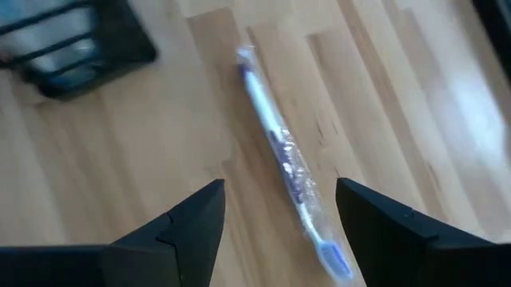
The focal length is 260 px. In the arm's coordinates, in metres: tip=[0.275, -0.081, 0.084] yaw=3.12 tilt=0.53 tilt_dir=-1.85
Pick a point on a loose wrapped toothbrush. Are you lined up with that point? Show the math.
Loose wrapped toothbrush: pixel (287, 167)
Spot straight below the gripper: (256, 184)
Offset right in the image ≈ 0.025 m
Offset up in the image ≈ 0.014 m
Image right, in the arm's axes = (cos(yaw), sin(yaw)) = (cos(3.12), sin(3.12)) = (-1.000, 0.022)
Image up, in the arm's axes = (-sin(yaw), cos(yaw)) = (-0.022, -1.000)
Move = offset right × image right + offset up × image up = 0.025 × (-1.000, 0.022) + 0.014 × (-0.022, -1.000) = (-0.025, -0.013) m
Goal = tip + move = (0.275, -0.081) + (-0.025, -0.013) = (0.250, -0.094) m
Length of the move = √((-0.025)² + (-0.013)²) = 0.028 m
Lined up (within 0.02 m)? 0.028 ≥ 0.02, so no
